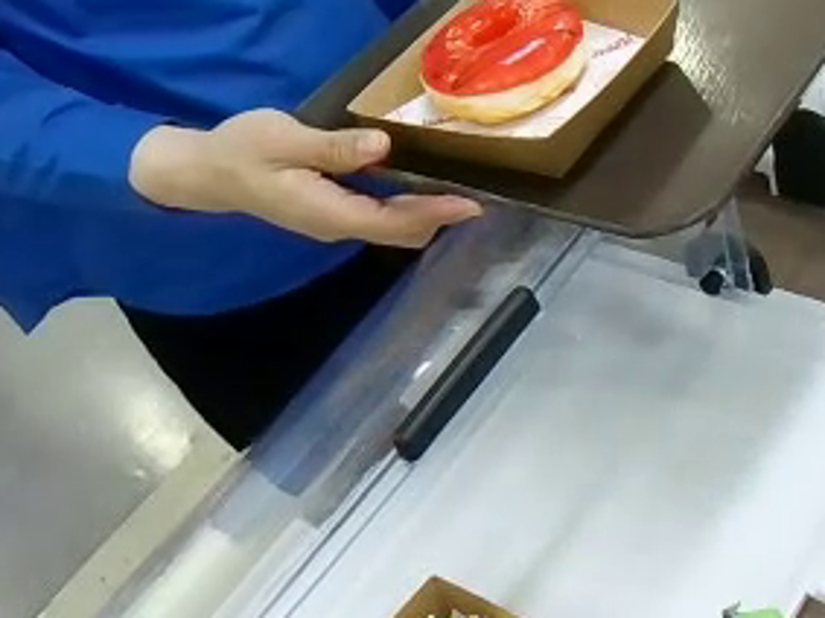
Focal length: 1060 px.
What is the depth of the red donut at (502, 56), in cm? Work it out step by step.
Physical size ≈ 9.4 cm
Opposite edges: (428, 95), (582, 18)
Size in pixels = sqrt((582 - 428)^2 + (95 - 18)^2) = 172 px
Depth = focal length * physical size / size in pixels = 1060 * 9.4 / 172 = 57.9 cm
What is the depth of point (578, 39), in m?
0.542
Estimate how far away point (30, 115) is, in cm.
60.9
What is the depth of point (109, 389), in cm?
232.0
